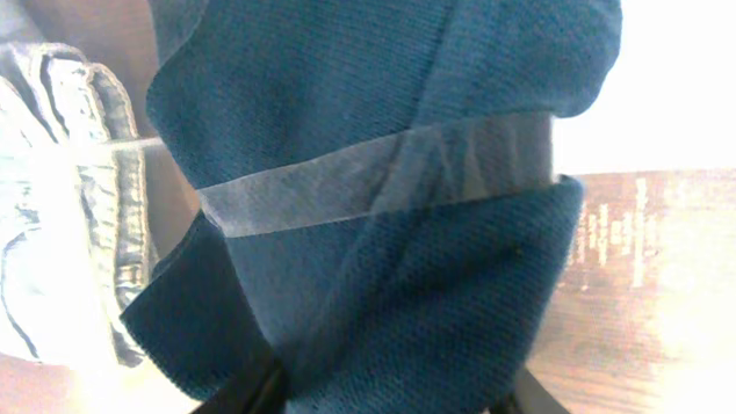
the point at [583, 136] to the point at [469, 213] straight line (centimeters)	10
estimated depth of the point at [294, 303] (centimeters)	8
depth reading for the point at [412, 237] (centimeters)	7
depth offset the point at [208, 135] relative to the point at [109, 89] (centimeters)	-12
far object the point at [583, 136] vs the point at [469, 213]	point at [583, 136]
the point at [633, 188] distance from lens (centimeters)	14
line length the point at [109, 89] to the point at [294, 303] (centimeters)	20
